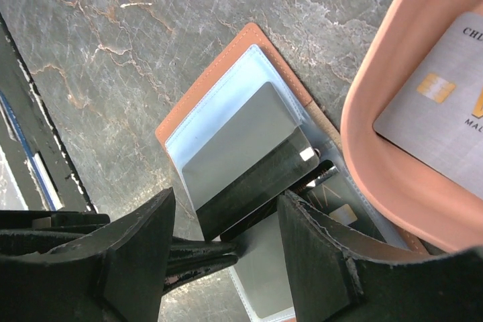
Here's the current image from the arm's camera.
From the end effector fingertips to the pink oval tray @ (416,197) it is 0.085 m.
